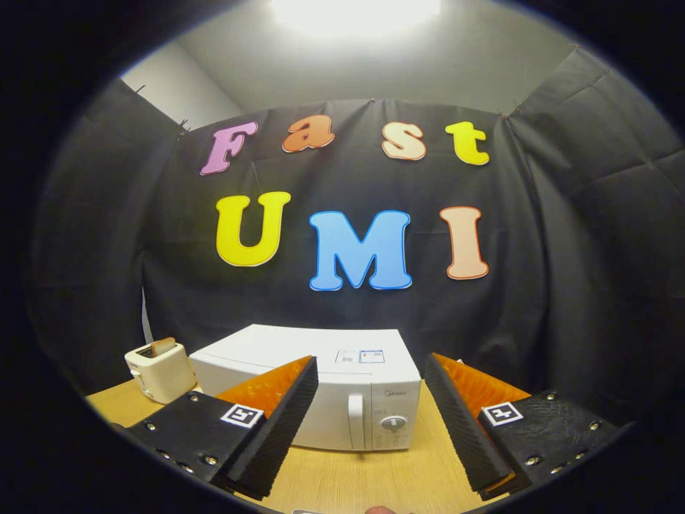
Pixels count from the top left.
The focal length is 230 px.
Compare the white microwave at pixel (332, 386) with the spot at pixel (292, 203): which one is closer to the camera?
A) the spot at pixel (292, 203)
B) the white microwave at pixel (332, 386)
B) the white microwave at pixel (332, 386)
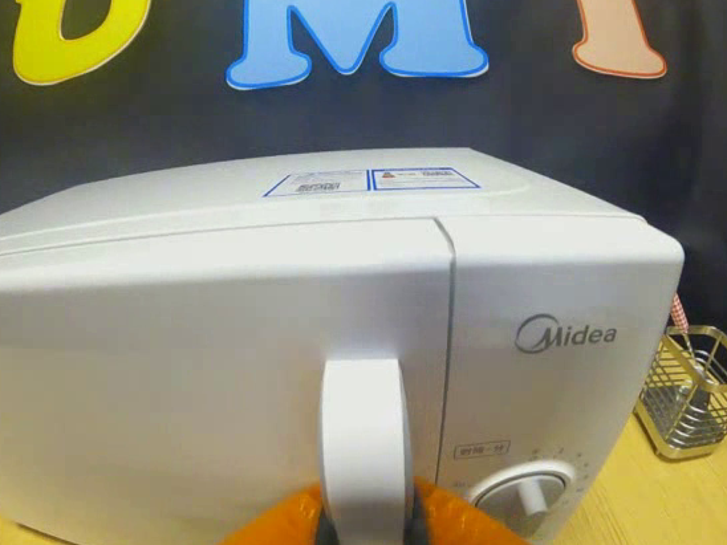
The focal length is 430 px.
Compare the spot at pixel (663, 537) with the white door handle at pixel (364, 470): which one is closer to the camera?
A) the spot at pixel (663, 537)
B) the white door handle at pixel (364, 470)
B) the white door handle at pixel (364, 470)
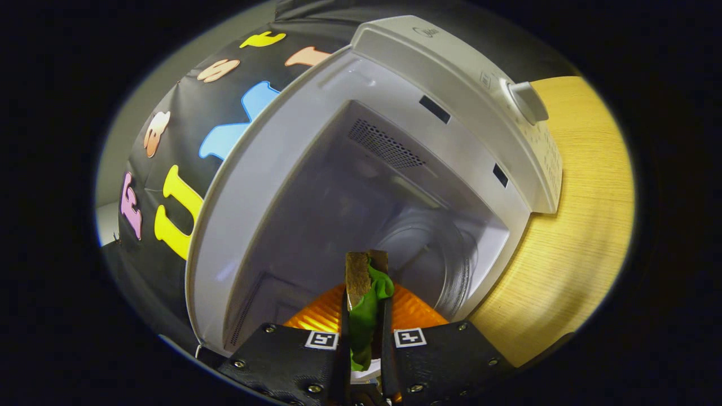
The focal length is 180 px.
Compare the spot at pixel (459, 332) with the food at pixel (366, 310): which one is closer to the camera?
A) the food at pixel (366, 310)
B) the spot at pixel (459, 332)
B) the spot at pixel (459, 332)
